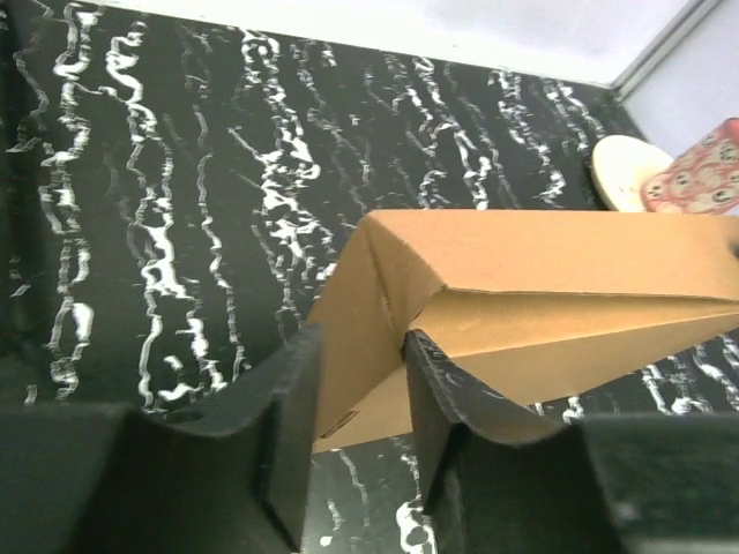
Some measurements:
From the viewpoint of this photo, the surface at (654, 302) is 0.23 metres away.
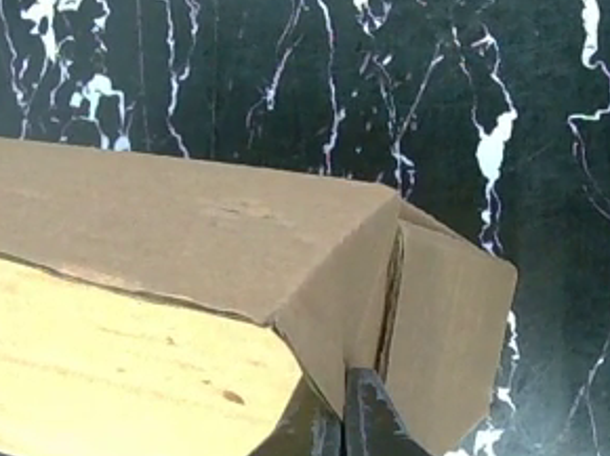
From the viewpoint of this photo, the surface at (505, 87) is 0.32 metres away.
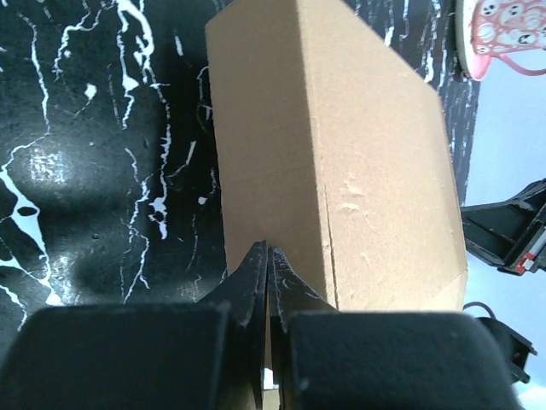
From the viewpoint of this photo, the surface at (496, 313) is 0.73 metres away.
